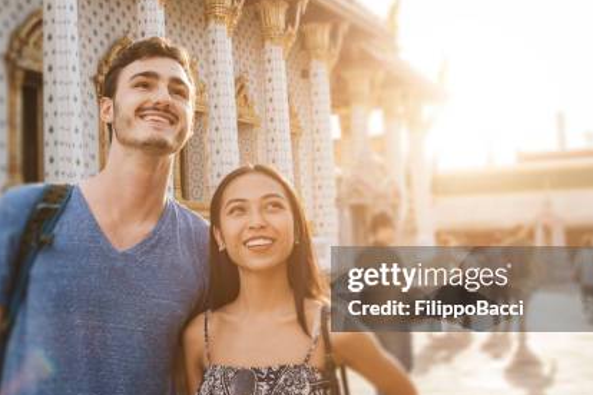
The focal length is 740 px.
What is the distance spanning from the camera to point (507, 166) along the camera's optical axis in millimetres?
26666

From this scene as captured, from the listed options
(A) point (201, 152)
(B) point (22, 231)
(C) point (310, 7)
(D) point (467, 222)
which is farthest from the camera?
(D) point (467, 222)

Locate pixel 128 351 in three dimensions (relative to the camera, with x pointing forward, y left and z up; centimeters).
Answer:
(176, 41, -37)

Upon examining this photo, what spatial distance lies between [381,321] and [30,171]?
18.4 ft

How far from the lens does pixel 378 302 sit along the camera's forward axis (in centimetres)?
305

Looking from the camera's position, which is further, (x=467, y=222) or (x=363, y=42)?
(x=467, y=222)

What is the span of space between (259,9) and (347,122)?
27.6 ft

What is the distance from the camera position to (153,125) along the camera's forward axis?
181 centimetres

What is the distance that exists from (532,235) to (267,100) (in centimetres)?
2067

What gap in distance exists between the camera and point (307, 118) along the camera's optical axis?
371 inches

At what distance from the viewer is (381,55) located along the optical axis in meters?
13.6

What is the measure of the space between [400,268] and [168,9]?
173 inches

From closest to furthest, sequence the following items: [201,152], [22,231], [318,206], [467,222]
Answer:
1. [22,231]
2. [201,152]
3. [318,206]
4. [467,222]

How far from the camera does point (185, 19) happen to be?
6.77 meters

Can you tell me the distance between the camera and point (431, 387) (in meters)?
6.22

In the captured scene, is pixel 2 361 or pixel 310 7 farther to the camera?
pixel 310 7

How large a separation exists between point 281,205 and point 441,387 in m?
4.82

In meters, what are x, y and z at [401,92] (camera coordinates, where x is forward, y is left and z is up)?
(18.22, -2.57, 2.58)

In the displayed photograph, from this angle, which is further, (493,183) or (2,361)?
(493,183)

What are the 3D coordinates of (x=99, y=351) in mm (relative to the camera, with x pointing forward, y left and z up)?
(1733, 469, -367)

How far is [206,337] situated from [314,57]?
7322 millimetres

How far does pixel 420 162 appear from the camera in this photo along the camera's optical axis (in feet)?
67.4

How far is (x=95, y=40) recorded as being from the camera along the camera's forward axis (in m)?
6.42
